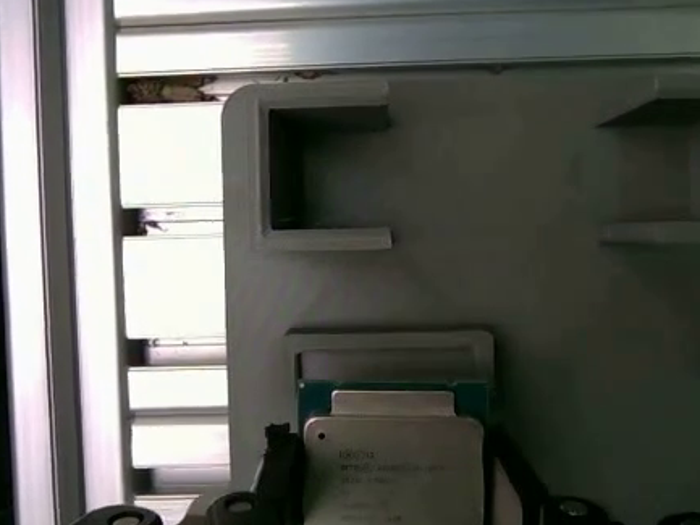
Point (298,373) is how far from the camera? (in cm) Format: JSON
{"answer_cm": 17.9}
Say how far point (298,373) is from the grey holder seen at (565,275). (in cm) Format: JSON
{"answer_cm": 8.1}
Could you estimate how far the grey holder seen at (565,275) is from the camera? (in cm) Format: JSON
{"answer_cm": 18.4}
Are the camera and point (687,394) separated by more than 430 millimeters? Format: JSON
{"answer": false}
